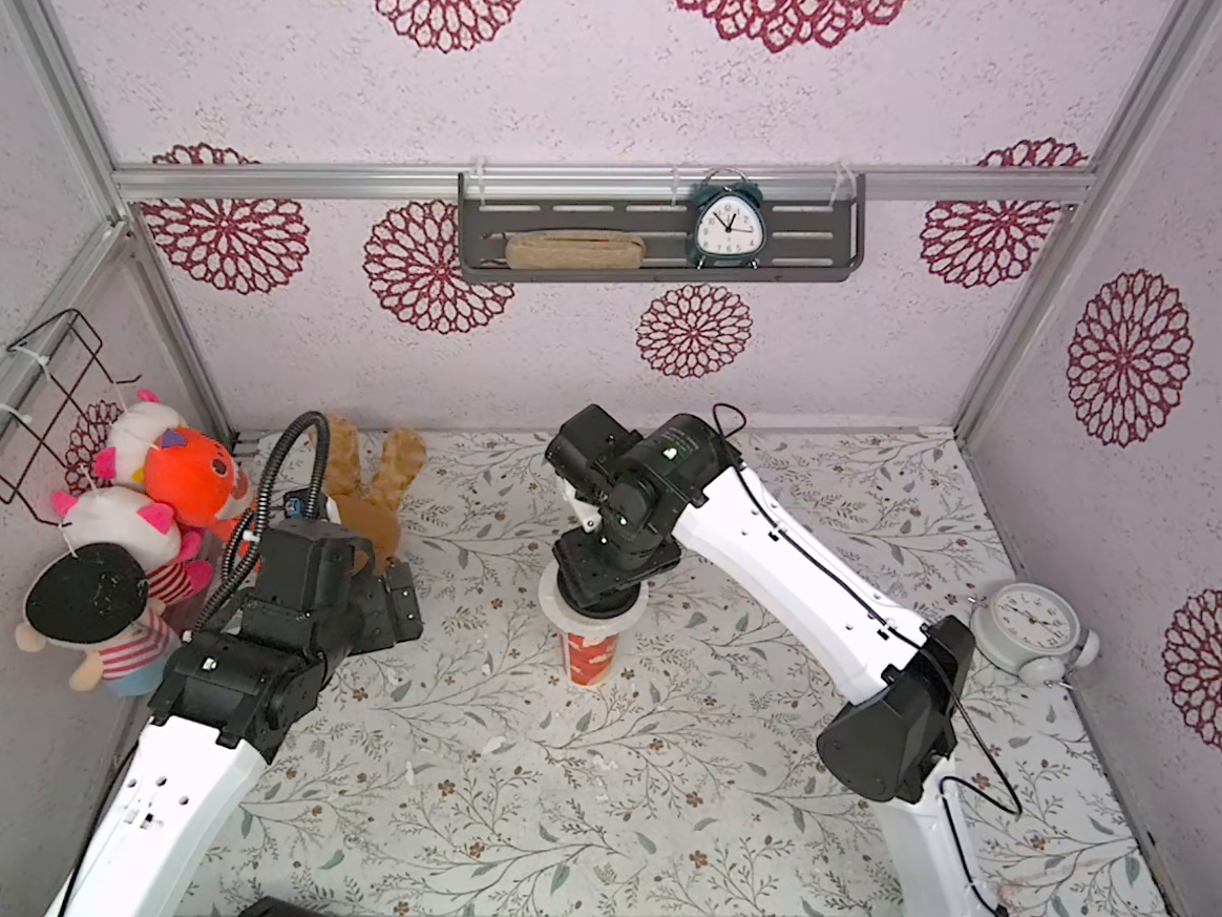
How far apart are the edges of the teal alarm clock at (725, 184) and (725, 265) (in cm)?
9.3
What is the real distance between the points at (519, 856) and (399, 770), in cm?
16.9
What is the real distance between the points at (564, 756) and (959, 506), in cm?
69.2
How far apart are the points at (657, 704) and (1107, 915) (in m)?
0.501
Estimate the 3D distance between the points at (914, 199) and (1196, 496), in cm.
47.1
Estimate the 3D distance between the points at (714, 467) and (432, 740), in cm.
53.6
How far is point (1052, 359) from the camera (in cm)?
108.0
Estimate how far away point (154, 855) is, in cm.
42.6
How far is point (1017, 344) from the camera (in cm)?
112.0
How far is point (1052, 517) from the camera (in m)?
1.091
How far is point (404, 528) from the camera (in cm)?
112.0
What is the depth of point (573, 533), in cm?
73.1
